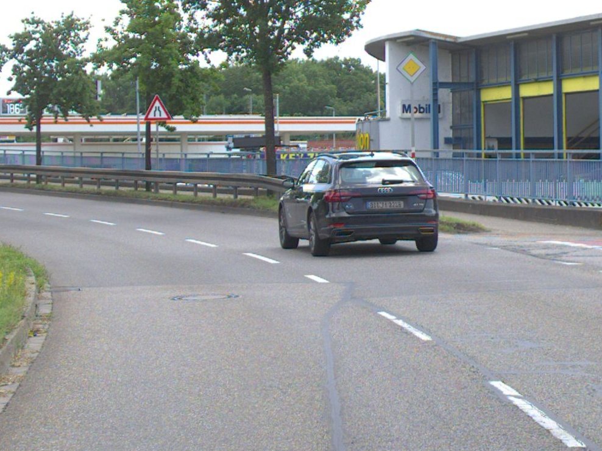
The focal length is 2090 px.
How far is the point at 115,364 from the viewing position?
15922 mm

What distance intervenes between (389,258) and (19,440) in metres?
19.0

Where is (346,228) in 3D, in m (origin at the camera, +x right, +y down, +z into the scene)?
(0.60, 0.04, 27.87)

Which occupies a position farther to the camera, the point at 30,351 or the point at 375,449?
the point at 30,351

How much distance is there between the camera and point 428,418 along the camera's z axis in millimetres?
12252

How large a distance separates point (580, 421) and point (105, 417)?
2.88m

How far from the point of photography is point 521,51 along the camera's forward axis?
7185 cm

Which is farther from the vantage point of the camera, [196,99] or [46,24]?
[46,24]

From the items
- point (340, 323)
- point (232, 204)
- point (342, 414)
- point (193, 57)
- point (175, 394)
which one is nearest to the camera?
point (342, 414)

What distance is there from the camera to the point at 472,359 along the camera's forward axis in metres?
15.5

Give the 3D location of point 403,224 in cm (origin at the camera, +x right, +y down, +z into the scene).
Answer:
(137, -2, 2797)

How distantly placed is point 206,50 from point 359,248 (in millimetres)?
33831

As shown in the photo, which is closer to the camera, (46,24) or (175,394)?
(175,394)

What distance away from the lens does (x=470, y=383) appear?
13956 mm

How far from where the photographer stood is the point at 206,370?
49.9 ft

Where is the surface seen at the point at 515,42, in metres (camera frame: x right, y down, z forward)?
(7.27, -6.17, 70.60)

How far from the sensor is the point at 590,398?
12.9 m

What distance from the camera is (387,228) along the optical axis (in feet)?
91.8

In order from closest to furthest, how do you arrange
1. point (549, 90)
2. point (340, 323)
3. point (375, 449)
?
point (375, 449)
point (340, 323)
point (549, 90)

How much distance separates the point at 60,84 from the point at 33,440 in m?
62.0

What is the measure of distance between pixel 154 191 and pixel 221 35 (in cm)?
1108

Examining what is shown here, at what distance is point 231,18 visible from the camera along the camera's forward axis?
163 ft

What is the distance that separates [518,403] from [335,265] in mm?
16422
